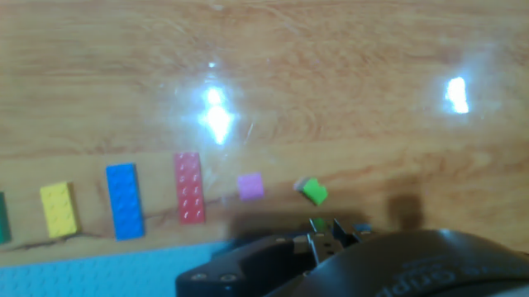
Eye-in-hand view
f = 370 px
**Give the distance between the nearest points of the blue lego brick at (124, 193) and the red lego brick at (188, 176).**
~0.022 meters

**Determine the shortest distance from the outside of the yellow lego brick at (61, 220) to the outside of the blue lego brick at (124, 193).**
~0.020 meters

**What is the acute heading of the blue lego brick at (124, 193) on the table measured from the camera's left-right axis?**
~81 deg

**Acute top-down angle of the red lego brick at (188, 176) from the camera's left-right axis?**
~84 deg

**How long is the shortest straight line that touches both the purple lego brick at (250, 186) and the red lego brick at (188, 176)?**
~0.023 meters

